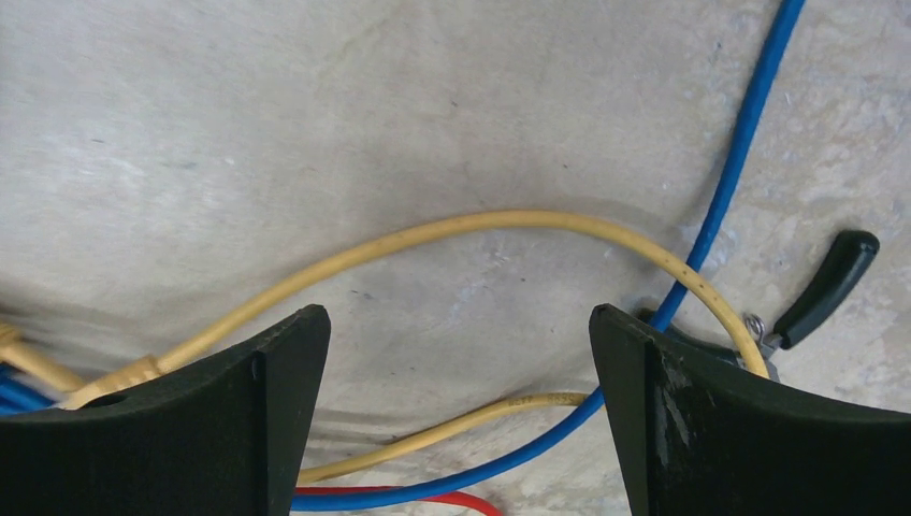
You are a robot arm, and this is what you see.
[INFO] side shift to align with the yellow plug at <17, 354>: Left: 141 mm
